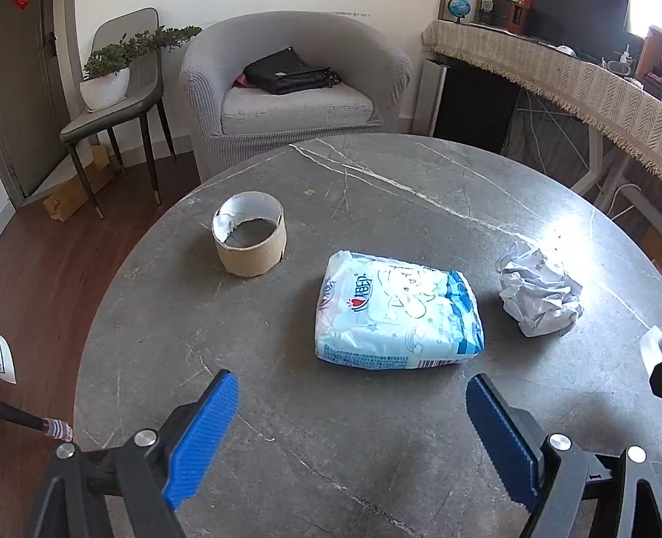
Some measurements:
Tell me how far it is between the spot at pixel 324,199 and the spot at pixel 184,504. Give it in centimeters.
Roughly 20.3 centimeters in a straight line.
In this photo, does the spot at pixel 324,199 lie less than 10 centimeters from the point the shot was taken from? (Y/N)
N
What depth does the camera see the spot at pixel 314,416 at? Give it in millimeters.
119 millimeters or so.
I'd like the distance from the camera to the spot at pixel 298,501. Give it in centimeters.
9.4 centimeters from the camera.
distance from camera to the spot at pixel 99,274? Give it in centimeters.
85.9 centimeters.
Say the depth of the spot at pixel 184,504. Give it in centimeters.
It's about 8.8 centimeters away.
